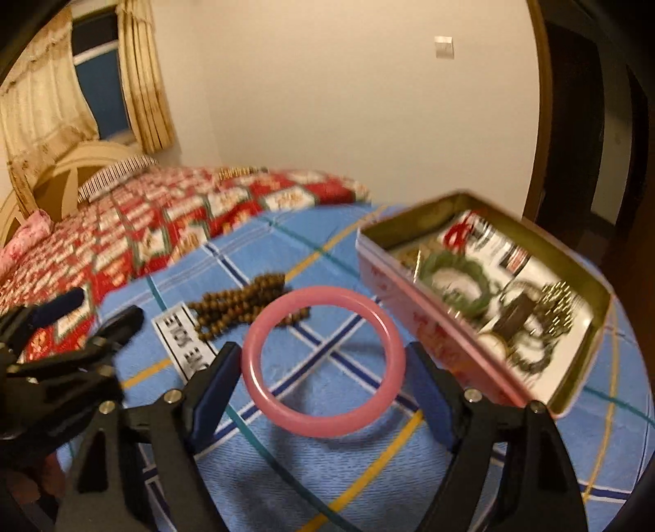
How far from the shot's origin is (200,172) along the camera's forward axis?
73.8cm

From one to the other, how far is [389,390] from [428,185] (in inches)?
49.83

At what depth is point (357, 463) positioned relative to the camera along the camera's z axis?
0.352ft

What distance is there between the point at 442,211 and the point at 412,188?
1.102 m

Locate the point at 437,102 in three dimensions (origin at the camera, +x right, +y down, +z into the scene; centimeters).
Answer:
(52.9, -79.6, 82.8)

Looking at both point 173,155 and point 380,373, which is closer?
point 380,373

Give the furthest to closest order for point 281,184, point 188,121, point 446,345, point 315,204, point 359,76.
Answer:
point 188,121 > point 359,76 > point 281,184 > point 315,204 > point 446,345

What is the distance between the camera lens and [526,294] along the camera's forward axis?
13.3cm

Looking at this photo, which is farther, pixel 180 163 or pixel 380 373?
pixel 180 163

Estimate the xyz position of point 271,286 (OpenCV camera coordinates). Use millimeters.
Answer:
(-38, 5, 194)

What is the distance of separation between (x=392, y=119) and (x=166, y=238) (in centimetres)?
115.6

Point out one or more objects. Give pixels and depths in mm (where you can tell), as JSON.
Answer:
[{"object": "open pink tin", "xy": [430, 327], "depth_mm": 143}, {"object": "green bracelet", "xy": [457, 282]}, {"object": "blue plaid cloth", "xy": [369, 471], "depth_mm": 103}, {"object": "pink bangle", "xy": [324, 362]}]

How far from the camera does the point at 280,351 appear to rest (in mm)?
172

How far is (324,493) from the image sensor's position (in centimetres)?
9.6

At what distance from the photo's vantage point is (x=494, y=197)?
93.1 centimetres

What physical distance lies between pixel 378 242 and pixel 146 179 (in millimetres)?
1356

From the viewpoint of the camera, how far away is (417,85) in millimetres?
822

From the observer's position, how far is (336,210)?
0.296 m
